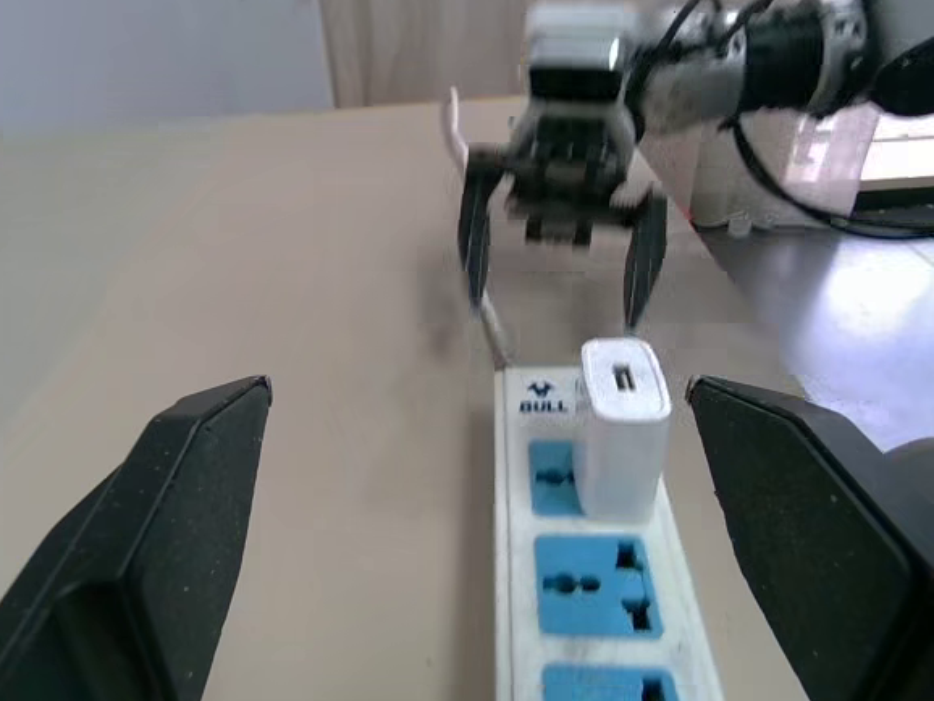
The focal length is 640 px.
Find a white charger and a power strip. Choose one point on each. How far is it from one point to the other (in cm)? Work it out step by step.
White charger: pixel (622, 404), depth ≈ 19.4 cm
Power strip: pixel (601, 640), depth ≈ 18.3 cm
Gap in the image plane ≈ 6.8 cm
Depth gap = 19.4 − 18.3 = 1.1 cm
Total distance = √(gap in the image plane² + depth gap²) = √(6.8² + 1.1²) = 6.9 cm
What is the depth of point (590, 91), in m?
0.293
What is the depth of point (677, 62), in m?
0.339
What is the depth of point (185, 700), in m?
0.069
